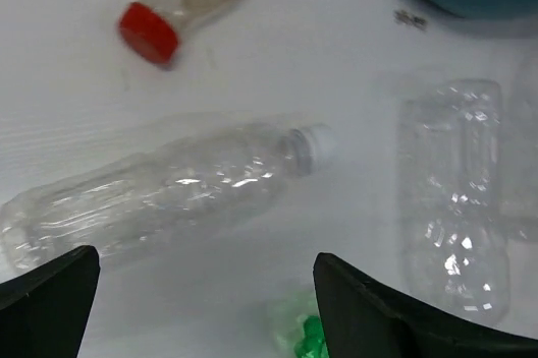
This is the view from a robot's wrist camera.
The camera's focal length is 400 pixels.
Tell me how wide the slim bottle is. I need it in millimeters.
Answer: approx. 58 millimeters
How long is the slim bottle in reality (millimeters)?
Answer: approx. 249 millimeters
